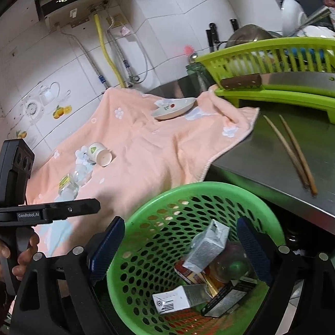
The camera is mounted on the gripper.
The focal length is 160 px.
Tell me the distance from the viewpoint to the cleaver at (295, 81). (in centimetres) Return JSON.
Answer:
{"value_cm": 19.4}
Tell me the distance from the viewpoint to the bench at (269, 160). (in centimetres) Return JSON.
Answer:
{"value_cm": 20.5}
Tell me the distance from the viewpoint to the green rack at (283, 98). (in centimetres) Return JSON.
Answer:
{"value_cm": 24.3}
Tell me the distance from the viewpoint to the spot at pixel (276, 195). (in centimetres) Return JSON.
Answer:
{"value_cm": 16.6}
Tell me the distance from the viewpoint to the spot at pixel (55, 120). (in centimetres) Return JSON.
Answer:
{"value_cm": 58.1}
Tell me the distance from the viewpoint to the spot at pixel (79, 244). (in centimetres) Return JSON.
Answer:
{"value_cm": 25.7}
